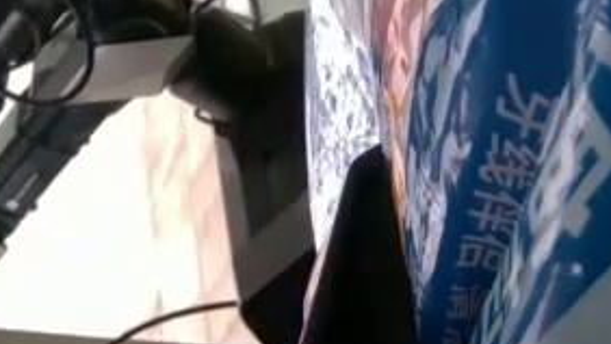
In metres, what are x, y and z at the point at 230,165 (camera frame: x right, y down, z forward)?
(-0.067, -0.005, 0.660)

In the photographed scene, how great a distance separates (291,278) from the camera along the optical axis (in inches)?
21.42

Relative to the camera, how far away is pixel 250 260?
0.591m

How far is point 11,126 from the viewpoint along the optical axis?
63.3 centimetres

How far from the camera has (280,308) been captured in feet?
1.822

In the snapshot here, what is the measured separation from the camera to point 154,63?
58.2cm

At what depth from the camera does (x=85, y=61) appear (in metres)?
0.554

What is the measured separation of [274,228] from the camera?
1.894ft

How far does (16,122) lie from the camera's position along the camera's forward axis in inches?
24.83

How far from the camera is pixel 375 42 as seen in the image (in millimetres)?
112

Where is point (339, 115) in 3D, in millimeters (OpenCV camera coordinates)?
(7, -11, 138)
